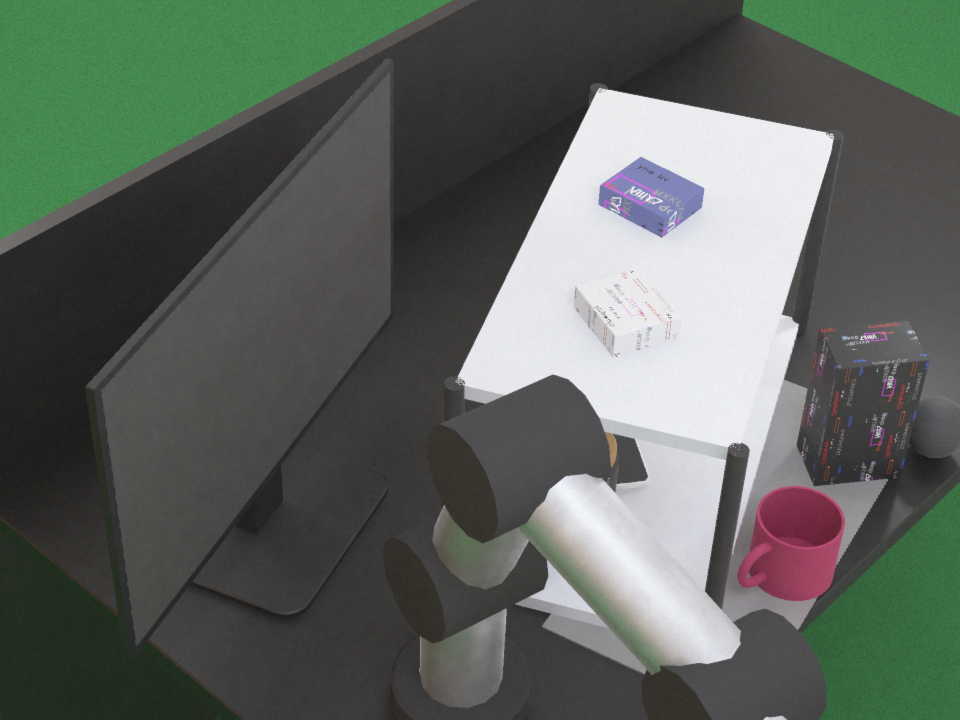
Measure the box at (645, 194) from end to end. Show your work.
Real size ≈ 8.9 cm
Opposite edges: (611, 177), (689, 216)
Apparent size = √((689 − 611)² + (216 − 177)²) = 87 px
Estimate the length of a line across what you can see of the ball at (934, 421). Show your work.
Real size ≈ 6.5 cm
Opposite edges: (934, 396), (934, 457)
Apparent size = 457 − 396 = 61 px
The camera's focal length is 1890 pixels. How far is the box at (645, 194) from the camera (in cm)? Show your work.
Distance = focal length × real size / apparent size = 1890 × 8.9 / 87 = 193.3 cm
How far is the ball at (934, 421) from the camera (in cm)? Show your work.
Distance = focal length × real size / apparent size = 1890 × 6.5 / 61 = 201.4 cm
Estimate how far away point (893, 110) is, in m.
2.572
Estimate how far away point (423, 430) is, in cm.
206.9
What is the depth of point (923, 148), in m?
2.506
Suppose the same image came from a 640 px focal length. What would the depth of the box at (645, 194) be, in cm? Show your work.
Distance = focal length × real size / apparent size = 640 × 8.9 / 87 = 65.5 cm
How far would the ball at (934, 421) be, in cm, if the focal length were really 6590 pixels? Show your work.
Distance = focal length × real size / apparent size = 6590 × 6.5 / 61 = 702.2 cm
